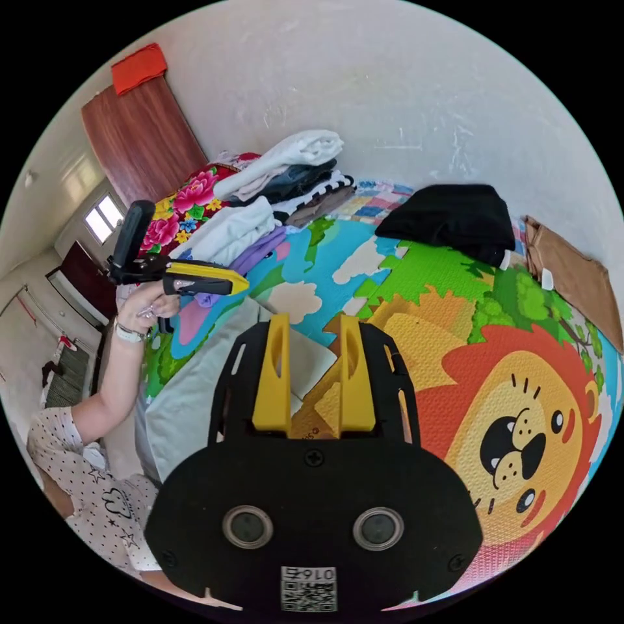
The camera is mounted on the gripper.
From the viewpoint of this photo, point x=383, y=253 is 41 centimeters away.
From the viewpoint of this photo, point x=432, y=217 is 32 centimeters away.
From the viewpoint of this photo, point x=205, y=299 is 49 centimeters away.
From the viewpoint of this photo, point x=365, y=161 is 64 centimeters away.
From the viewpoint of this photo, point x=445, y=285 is 30 centimeters away.
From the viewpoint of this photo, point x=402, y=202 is 58 centimeters away.
